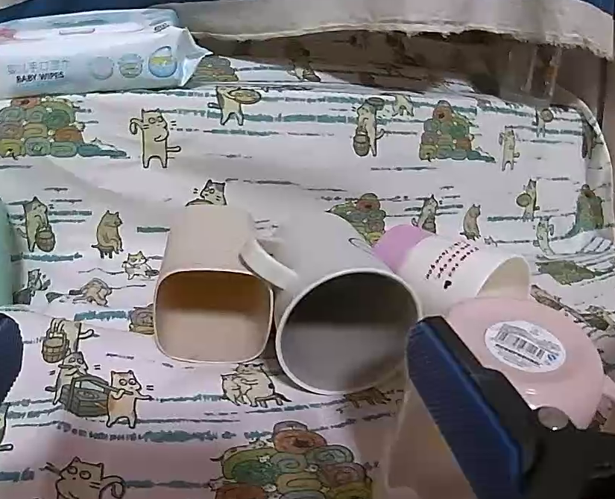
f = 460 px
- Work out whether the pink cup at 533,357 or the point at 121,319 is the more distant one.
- The point at 121,319.
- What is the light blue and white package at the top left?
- A pack of baby wipes
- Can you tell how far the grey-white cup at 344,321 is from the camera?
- ~319mm.
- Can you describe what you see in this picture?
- Several cups and a pack of baby wipes lie on a white cloth printed with cartoon cats, with a dark blue and black gripper reaching in from the edges.
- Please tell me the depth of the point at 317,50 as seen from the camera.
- ~533mm.
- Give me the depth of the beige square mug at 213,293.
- ~322mm.
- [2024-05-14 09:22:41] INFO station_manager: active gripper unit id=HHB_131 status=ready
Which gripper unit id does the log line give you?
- HHB_131
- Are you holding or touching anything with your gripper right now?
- The gripper jaw is right by the pink container with the barcode sticker, but I can't tell whether it is touching it.
